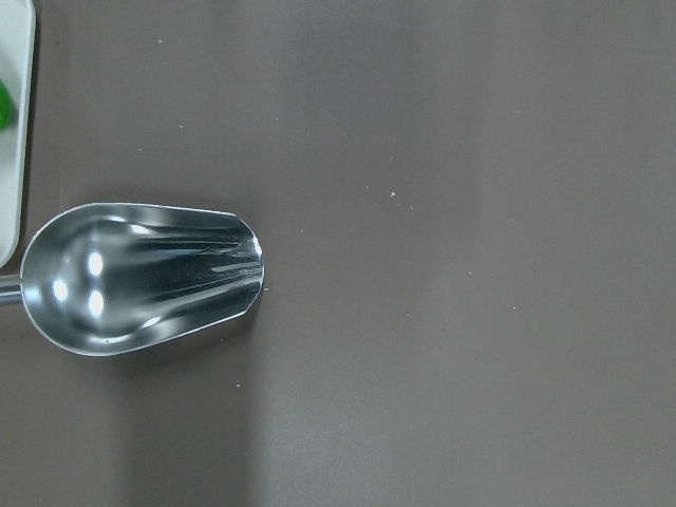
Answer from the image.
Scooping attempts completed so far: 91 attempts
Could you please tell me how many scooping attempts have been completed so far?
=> So far, 91 attempts have been completed.
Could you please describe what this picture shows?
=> A shiny metal scoop lies on a plain grey-brown surface, with part of a white tray holding something green at the upper left edge.
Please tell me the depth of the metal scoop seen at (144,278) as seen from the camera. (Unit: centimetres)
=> 33.0
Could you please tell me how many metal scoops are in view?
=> One metal scoop.
